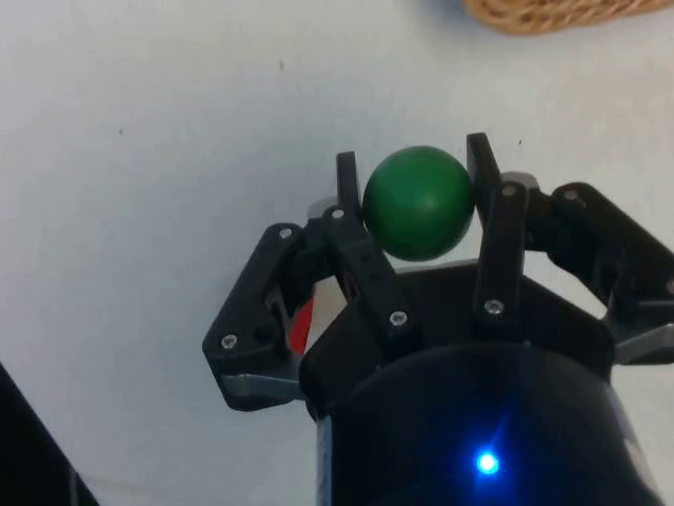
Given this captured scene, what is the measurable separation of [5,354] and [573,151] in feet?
1.525

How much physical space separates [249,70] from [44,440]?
41.3 centimetres

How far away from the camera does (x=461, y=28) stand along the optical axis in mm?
367

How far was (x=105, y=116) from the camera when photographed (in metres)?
0.408

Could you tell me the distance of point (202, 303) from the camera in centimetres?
49.3

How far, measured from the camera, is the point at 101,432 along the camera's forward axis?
0.586m

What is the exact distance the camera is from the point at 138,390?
552 mm

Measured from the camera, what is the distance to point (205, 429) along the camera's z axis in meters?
0.578

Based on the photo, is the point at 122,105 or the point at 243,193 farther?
the point at 243,193

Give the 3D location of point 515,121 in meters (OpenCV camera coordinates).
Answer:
(0.109, -0.088, 0.398)

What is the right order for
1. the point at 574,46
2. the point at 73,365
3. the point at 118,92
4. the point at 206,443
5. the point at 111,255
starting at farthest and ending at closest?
1. the point at 206,443
2. the point at 73,365
3. the point at 111,255
4. the point at 118,92
5. the point at 574,46

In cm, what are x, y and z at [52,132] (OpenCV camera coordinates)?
(-18.5, -8.5, 41.6)

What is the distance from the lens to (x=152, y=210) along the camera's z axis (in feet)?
1.465

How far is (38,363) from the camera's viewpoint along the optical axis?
0.538m

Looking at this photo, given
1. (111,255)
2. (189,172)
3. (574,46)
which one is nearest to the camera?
(574,46)

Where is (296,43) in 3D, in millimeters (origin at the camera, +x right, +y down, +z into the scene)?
(-25, -129, 376)

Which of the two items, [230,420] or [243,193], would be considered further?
[230,420]

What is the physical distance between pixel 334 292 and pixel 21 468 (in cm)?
37.6

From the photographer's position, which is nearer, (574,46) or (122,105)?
(574,46)

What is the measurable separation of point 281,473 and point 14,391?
0.249 metres

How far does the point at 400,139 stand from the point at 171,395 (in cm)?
30.4

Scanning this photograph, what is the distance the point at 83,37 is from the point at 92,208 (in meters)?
0.118

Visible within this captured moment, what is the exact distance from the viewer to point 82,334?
1.697 feet
